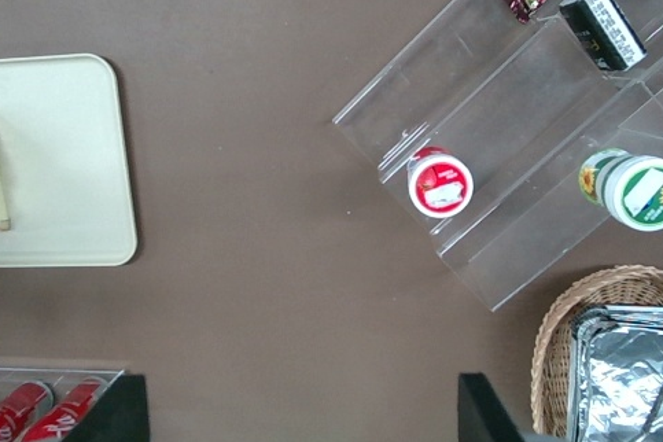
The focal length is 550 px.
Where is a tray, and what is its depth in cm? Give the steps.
Position in the image: (52, 105)
Endpoints: (11, 59), (14, 266)
Apparent span = √((14 - 11)² + (266 - 59)²) = 207 px
Actual span ≈ 25.2 cm
Depth = focal length · actual span / apparent span = 550 · 25.2 / 207 = 67.0 cm
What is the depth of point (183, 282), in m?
0.670
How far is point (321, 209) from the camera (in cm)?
63.2
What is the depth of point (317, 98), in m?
0.606
